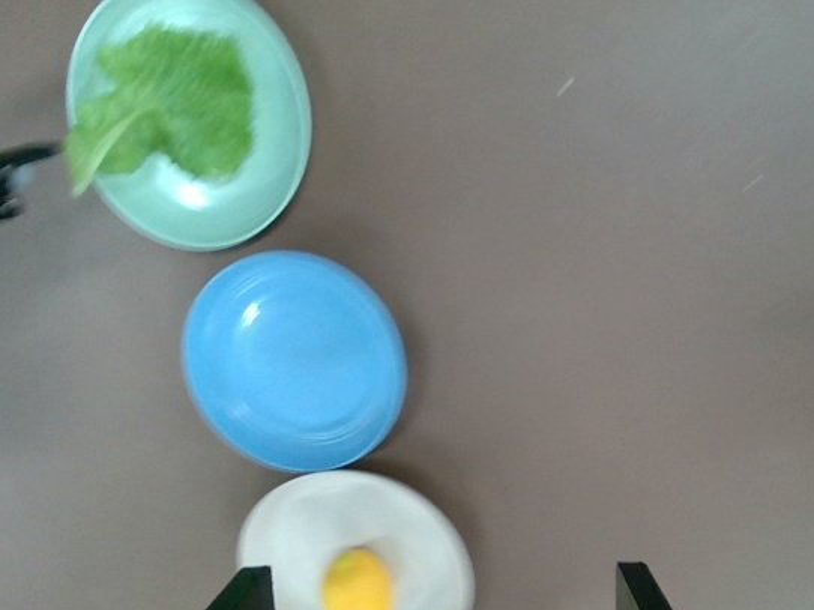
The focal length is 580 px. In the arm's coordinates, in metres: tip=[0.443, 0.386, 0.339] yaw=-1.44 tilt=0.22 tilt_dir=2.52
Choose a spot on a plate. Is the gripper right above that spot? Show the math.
Plate: at (292, 349)
Spot straight below the gripper: (530, 323)
Error right in the picture ~ -0.207 m
Error up in the picture ~ -0.024 m
Picture right, in the arm's axes = (cos(yaw), sin(yaw)) = (cos(-1.44), sin(-1.44)) = (0.130, -0.991)
Picture up, in the arm's axes = (-sin(yaw), cos(yaw)) = (0.991, 0.130)
Move = error right * picture right + error up * picture up = -0.207 * (0.130, -0.991) + (-0.024) * (0.991, 0.130) = (-0.051, 0.202) m
Goal = tip + move = (0.443, 0.386) + (-0.051, 0.202) = (0.392, 0.588) m
Distance to move = sqrt((-0.051)**2 + 0.202**2) = 0.208 m
Lined up (within 0.02 m)? 0.208 >= 0.02, so no
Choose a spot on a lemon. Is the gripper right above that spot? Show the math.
Lemon: at (355, 586)
Spot straight below the gripper: (530, 323)
Error right in the picture ~ -0.146 m
Error up in the picture ~ -0.226 m
Picture right, in the arm's axes = (cos(yaw), sin(yaw)) = (cos(-1.44), sin(-1.44)) = (0.130, -0.991)
Picture up, in the arm's axes = (-sin(yaw), cos(yaw)) = (0.991, 0.130)
Move = error right * picture right + error up * picture up = -0.146 * (0.130, -0.991) + (-0.226) * (0.991, 0.130) = (-0.243, 0.115) m
Goal = tip + move = (0.443, 0.386) + (-0.243, 0.115) = (0.200, 0.501) m
Distance to move = sqrt((-0.243)**2 + 0.115**2) = 0.269 m
Lined up (within 0.02 m)? 0.269 >= 0.02, so no
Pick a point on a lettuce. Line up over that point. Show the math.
Lettuce: at (177, 104)
Spot straight below the gripper: (530, 323)
Error right in the picture ~ -0.261 m
Error up in the picture ~ 0.172 m
Picture right, in the arm's axes = (cos(yaw), sin(yaw)) = (cos(-1.44), sin(-1.44)) = (0.130, -0.991)
Picture up, in the arm's axes = (-sin(yaw), cos(yaw)) = (0.991, 0.130)
Move = error right * picture right + error up * picture up = -0.261 * (0.130, -0.991) + 0.172 * (0.991, 0.130) = (0.137, 0.281) m
Goal = tip + move = (0.443, 0.386) + (0.137, 0.281) = (0.580, 0.667) m
Distance to move = sqrt(0.137**2 + 0.281**2) = 0.313 m
Lined up already (within 0.02 m)? 0.313 >= 0.02, so no
